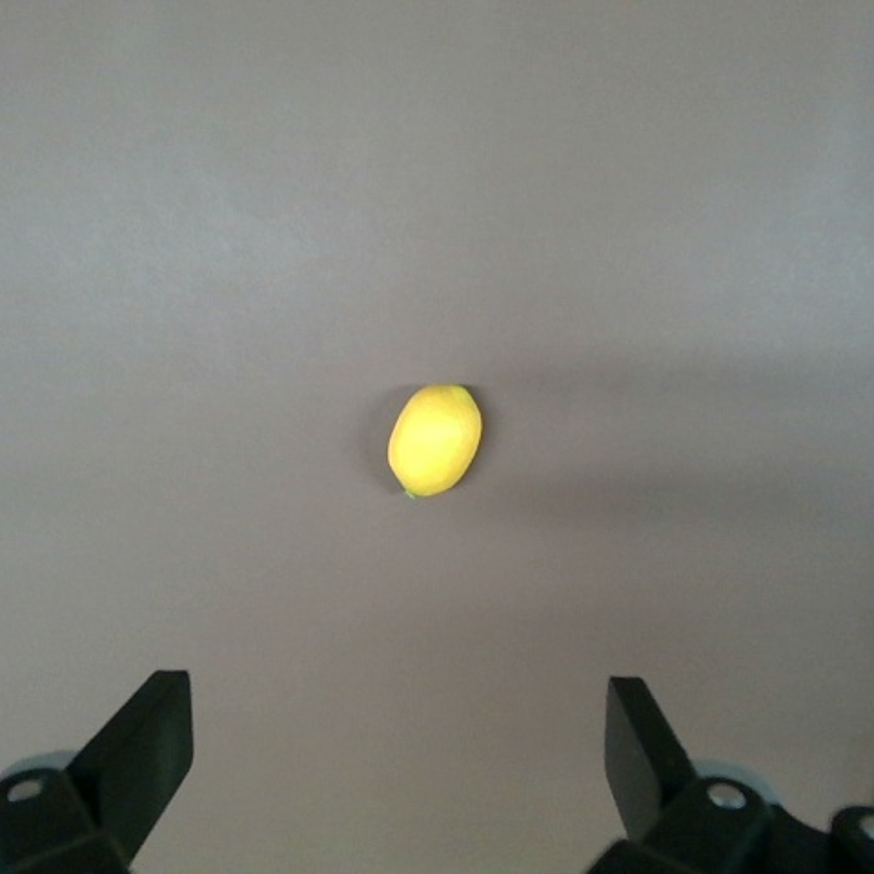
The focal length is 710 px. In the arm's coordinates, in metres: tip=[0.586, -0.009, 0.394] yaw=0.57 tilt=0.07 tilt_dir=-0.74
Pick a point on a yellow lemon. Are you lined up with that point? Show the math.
Yellow lemon: at (434, 441)
Going straight down, the gripper lands at: (421, 457)
Gap right in the image: about 0.010 m
Gap up in the image: about 0.012 m
Image right, in the arm's axes = (cos(yaw), sin(yaw)) = (cos(0.57), sin(0.57)) = (0.842, 0.540)
Image up, in the arm's axes = (-sin(yaw), cos(yaw)) = (-0.540, 0.842)
Move = gap right * image right + gap up * image up = 0.010 * (0.842, 0.540) + 0.012 * (-0.540, 0.842) = (0.002, 0.016) m
New position = tip + move = (0.586, -0.009) + (0.002, 0.016) = (0.588, 0.007) m
Length of the move = sqrt(0.002^2 + 0.016^2) = 0.016 m
Lined up (within 0.02 m)? 0.016 < 0.02, so yes
